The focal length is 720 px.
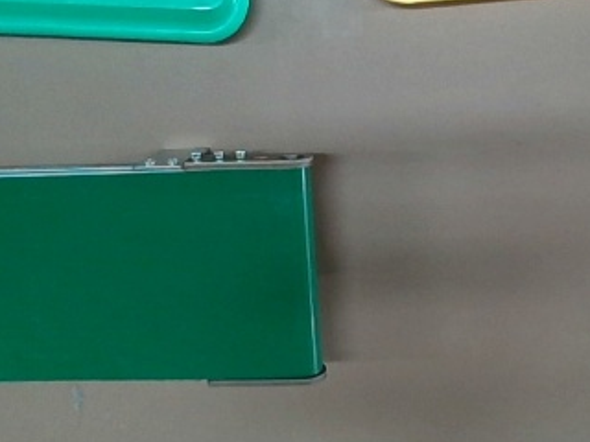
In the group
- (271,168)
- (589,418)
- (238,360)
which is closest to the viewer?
(271,168)

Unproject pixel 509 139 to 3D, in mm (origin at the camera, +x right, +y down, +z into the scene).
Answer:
(155, -59, 499)

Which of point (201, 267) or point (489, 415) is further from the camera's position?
point (489, 415)

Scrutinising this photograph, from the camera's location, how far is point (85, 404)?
2.039 feet

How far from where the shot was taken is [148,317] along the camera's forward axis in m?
0.51

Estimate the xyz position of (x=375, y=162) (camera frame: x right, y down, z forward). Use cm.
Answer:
(6.0, -4.3, 52.1)

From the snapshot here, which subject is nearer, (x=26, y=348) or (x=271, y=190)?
(x=271, y=190)

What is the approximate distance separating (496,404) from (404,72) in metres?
0.27

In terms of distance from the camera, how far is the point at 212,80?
52.5cm

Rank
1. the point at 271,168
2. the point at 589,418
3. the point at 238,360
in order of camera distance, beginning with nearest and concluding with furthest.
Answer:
the point at 271,168 → the point at 238,360 → the point at 589,418

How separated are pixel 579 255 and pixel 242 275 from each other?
0.25 m

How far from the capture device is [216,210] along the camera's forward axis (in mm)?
483

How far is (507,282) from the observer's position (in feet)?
1.74

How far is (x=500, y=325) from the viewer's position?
540 mm

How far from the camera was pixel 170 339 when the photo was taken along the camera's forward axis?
20.16 inches

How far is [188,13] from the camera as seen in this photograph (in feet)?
1.67

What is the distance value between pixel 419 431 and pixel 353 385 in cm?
6.8

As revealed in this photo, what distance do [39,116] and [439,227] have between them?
0.999 feet

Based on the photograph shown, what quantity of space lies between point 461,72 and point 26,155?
327 mm

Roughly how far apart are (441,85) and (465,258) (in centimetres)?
13.2

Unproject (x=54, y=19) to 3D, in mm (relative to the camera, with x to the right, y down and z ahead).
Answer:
(-161, -137, 514)

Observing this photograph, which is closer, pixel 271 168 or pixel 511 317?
pixel 271 168

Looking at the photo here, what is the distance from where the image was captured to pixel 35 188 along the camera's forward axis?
49.6cm
